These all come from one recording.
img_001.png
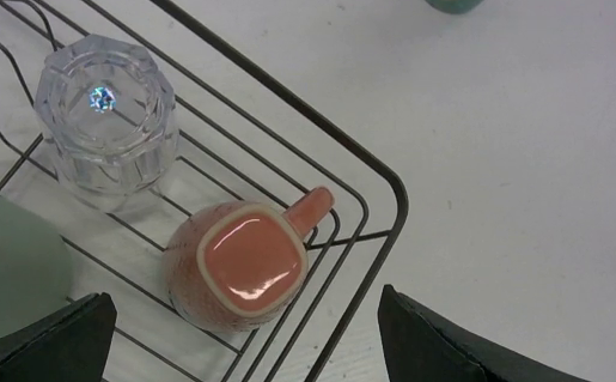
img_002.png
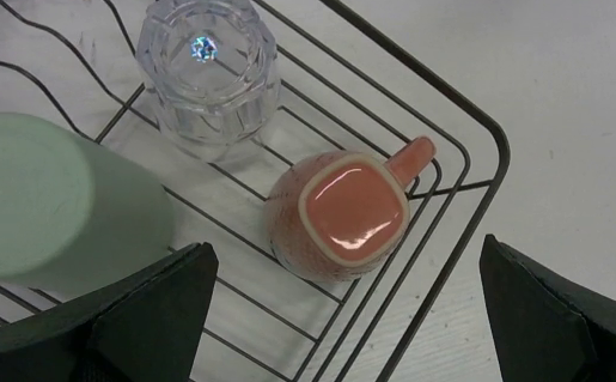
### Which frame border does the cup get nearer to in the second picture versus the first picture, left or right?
Right

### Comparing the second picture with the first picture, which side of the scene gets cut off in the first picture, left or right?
Left

